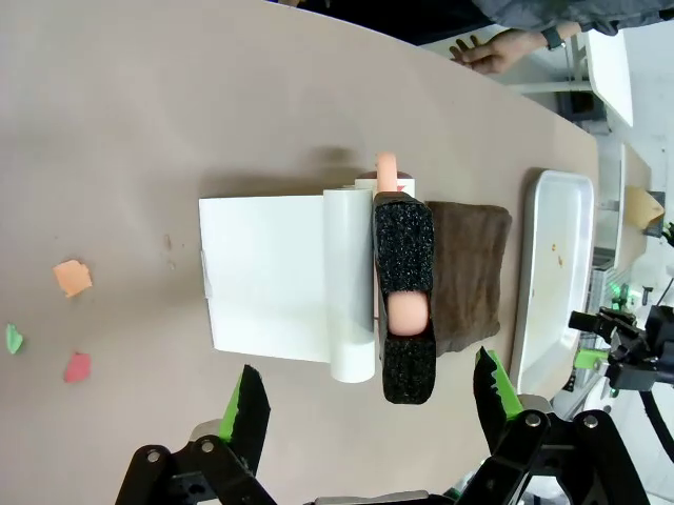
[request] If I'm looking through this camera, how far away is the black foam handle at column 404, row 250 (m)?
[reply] Approx. 0.13 m
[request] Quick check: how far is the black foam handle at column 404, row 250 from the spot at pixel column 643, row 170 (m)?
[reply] Approx. 2.81 m
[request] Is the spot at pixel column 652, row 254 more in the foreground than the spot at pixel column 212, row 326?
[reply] No
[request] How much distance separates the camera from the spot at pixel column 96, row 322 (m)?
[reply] Approx. 0.20 m
